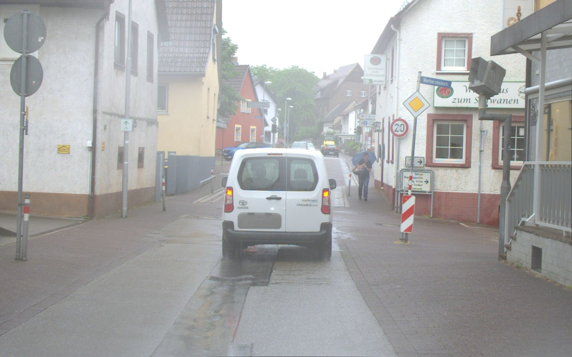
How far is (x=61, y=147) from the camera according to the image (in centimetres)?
2398

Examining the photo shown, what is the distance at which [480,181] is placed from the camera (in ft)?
102

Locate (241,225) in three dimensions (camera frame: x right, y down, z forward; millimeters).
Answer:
(-666, 776, 15797)

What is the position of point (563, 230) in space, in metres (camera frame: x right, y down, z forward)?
(3.58, 0.71, 13.08)

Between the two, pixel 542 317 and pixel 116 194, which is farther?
pixel 116 194

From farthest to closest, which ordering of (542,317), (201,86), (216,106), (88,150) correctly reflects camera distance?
(216,106)
(201,86)
(88,150)
(542,317)

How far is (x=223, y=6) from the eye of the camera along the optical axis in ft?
137

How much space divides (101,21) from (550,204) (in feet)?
43.7

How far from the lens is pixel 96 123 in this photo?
23880mm

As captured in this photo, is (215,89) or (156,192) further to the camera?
(215,89)

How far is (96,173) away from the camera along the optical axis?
23.9 metres

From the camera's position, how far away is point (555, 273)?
1306cm

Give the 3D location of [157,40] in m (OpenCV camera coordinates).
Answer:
(-3.60, -3.80, 29.00)

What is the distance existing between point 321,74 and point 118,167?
6.38 metres

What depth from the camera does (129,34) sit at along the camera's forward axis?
2586 cm

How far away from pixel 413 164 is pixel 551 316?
21067mm

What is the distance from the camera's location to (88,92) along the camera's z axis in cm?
2392

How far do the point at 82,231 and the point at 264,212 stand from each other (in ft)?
19.5

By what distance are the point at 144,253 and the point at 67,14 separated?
29.8ft

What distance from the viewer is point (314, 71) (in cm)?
2114

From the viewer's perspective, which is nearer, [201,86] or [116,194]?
[116,194]

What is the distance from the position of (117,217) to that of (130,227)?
263 centimetres

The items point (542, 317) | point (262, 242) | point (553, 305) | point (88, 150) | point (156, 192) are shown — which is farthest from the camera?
point (156, 192)
